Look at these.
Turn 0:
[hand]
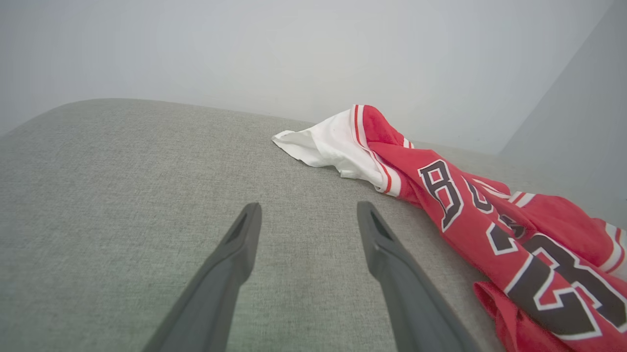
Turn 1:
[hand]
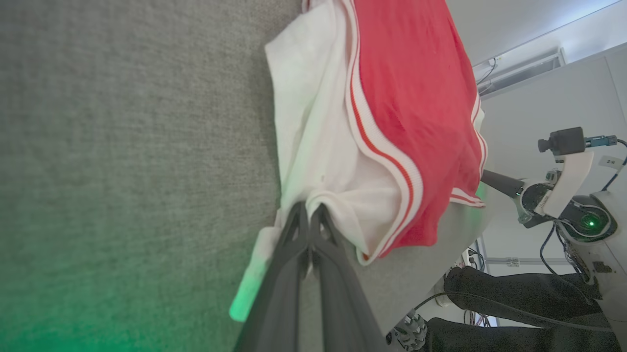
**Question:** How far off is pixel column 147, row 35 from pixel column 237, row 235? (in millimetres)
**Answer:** 77 millimeters

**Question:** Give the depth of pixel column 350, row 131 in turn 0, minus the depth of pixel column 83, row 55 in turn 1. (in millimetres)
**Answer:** 215 millimeters

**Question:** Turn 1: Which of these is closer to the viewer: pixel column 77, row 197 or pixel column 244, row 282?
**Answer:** pixel column 77, row 197

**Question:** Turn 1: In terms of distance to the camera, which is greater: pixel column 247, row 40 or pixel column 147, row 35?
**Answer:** pixel column 247, row 40

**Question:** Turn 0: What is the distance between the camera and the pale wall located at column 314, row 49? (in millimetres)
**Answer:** 476 millimeters

